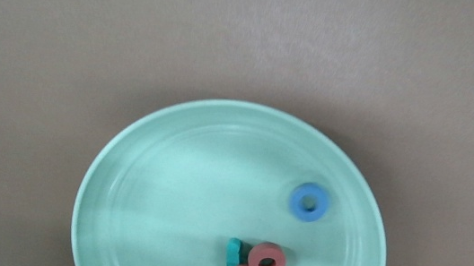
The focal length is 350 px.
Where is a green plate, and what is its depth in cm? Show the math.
Pixel: (148, 185)
Edge pixels: (71, 241), (385, 241)
Apparent span = 385 - 71 = 314 px
Actual span ≈ 19.4 cm
Depth = focal length * actual span / apparent span = 350 * 19.4 / 314 = 21.6 cm
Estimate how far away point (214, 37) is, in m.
0.208
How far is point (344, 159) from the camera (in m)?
0.198
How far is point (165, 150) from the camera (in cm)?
21.5
